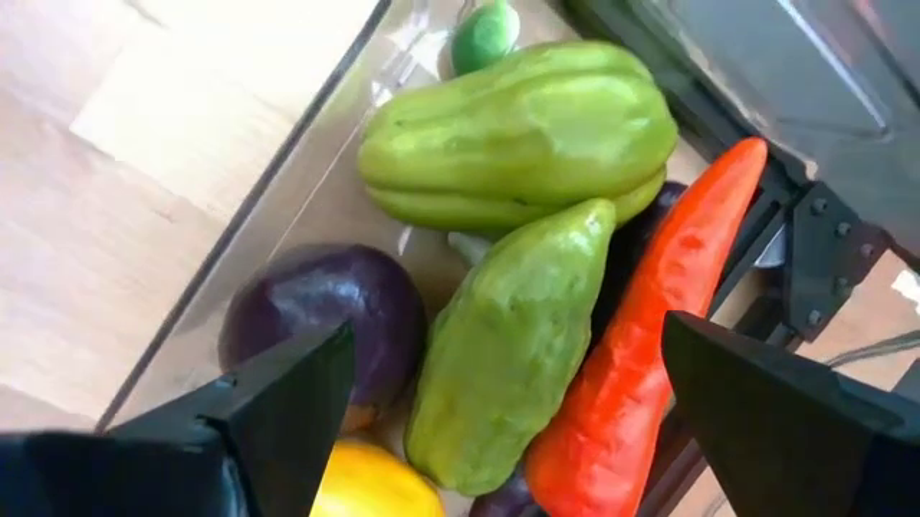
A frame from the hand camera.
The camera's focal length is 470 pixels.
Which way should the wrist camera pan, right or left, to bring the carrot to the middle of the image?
Right
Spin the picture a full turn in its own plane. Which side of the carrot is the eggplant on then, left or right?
Left
